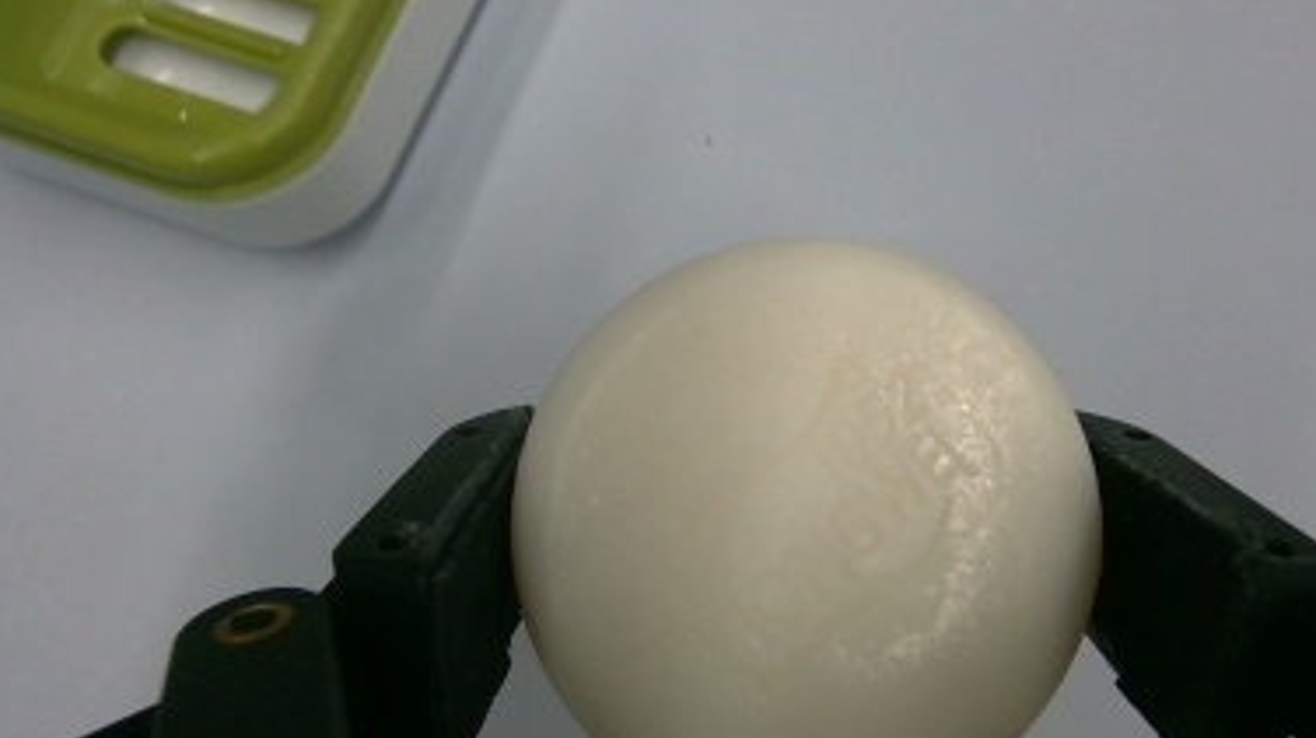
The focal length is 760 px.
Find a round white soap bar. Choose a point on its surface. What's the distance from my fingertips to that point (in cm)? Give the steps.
Where the fingertips would meet: pixel (789, 460), depth ≈ 11.4 cm
Round white soap bar: pixel (810, 505), depth ≈ 7.4 cm
Forward = object depth - fingertip depth = 7.4 - 11.4 = -4.0 cm
Right of the fingertips ≈ -0.1 cm
Down from the fingertips ≈ 0.2 cm
Total distance = √(forward² + right² + down²) = √((-4.0)² + (-0.1)² + 0.2²) = 4.0 cm
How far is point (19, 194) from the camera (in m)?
0.159
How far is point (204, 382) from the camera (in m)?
0.151
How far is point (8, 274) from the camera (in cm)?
15.5
